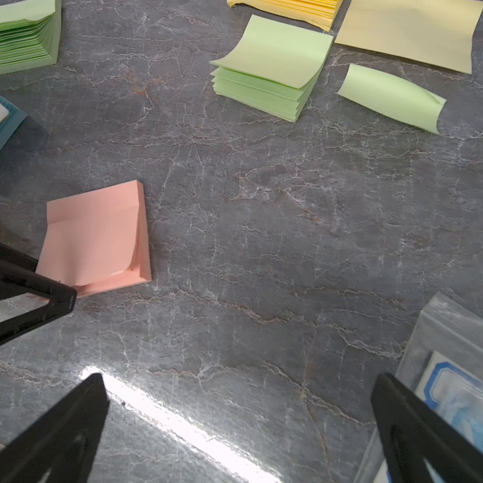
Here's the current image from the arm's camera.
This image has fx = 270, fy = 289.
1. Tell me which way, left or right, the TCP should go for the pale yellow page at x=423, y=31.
right
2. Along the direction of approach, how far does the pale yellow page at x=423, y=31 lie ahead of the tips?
roughly 21.6 centimetres
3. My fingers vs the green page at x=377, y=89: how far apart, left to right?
right: 10.9 centimetres
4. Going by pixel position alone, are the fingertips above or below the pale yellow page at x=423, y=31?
below
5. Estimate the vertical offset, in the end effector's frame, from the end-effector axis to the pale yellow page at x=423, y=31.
up: 12.9 centimetres
